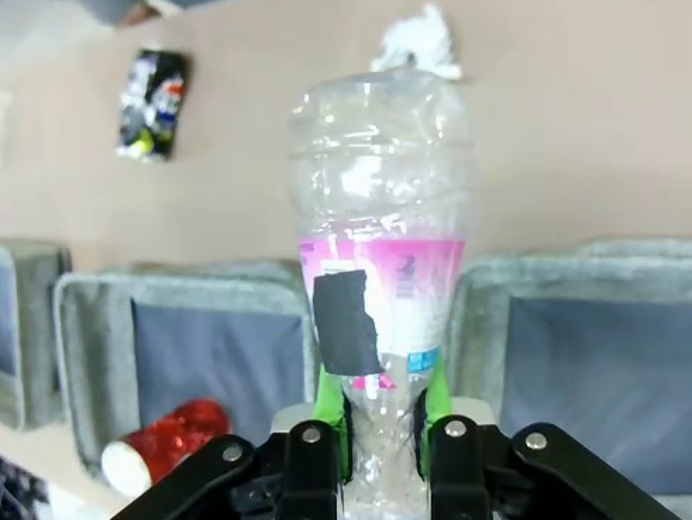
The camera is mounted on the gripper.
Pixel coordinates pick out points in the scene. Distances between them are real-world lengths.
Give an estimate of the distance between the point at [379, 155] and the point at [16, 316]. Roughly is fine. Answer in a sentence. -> The 3D distance between the point at [379, 155] and the point at [16, 316] comes to 54 centimetres.
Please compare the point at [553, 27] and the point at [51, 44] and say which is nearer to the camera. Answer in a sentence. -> Of the point at [553, 27] and the point at [51, 44], the camera is closer to the point at [553, 27].
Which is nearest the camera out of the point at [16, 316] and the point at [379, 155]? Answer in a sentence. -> Of the two, the point at [16, 316] and the point at [379, 155], the one nearest the camera is the point at [379, 155].
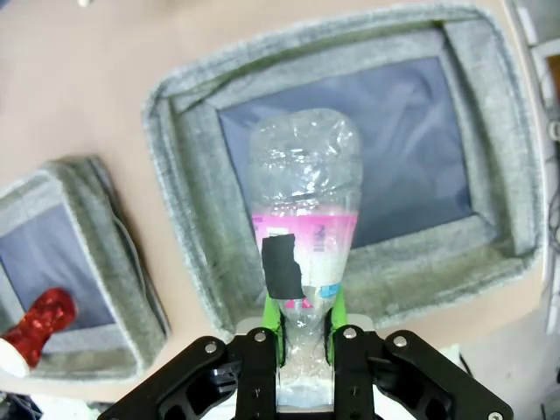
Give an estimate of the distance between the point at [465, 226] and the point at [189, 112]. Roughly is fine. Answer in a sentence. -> The 3D distance between the point at [465, 226] and the point at [189, 112] comes to 28 centimetres.
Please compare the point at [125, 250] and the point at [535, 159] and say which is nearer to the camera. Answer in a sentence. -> Of the point at [125, 250] and the point at [535, 159], the camera is closer to the point at [535, 159].
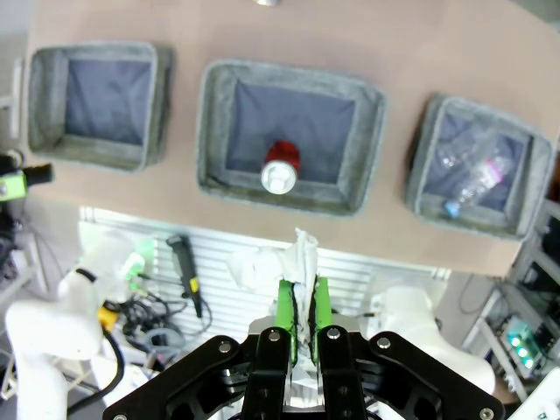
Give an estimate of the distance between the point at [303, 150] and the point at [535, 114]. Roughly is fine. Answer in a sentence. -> The 3D distance between the point at [303, 150] and the point at [535, 114] comes to 51 centimetres.
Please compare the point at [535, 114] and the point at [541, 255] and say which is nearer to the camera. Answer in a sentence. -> Of the point at [535, 114] and the point at [541, 255], the camera is closer to the point at [535, 114].
